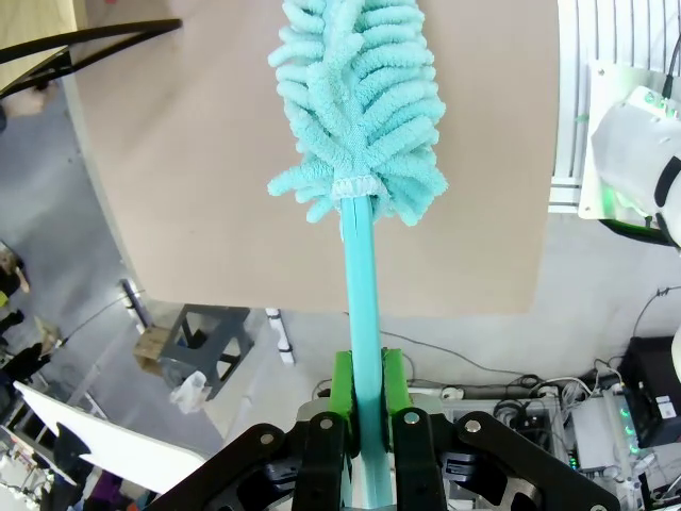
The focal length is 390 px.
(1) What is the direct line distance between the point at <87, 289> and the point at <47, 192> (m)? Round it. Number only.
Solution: 0.7
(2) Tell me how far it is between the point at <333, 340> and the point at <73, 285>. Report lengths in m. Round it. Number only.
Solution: 1.8
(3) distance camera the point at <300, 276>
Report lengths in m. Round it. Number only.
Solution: 0.5
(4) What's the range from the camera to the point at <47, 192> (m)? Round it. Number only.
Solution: 1.7
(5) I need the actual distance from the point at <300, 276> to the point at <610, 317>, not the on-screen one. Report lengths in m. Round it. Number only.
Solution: 1.5
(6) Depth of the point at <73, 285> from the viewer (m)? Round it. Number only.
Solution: 2.1
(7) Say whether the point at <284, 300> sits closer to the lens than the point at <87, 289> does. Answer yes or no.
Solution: yes
